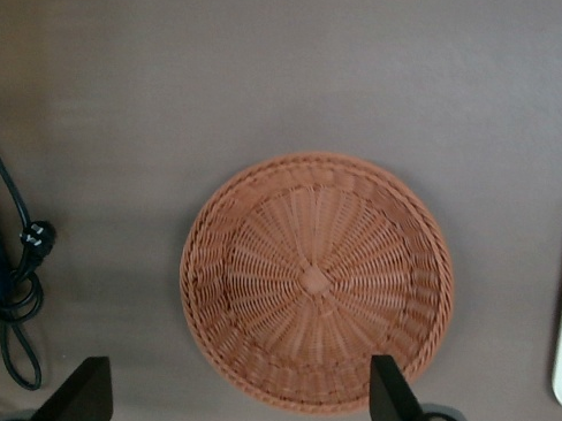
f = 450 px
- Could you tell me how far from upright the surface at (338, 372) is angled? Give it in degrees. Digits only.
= 46
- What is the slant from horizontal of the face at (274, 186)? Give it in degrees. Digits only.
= 49
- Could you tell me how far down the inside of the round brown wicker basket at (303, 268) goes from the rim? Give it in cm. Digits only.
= 4.0
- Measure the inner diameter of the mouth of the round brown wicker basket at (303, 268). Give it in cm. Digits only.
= 27.2
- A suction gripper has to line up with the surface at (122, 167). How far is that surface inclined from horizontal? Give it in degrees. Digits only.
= 0
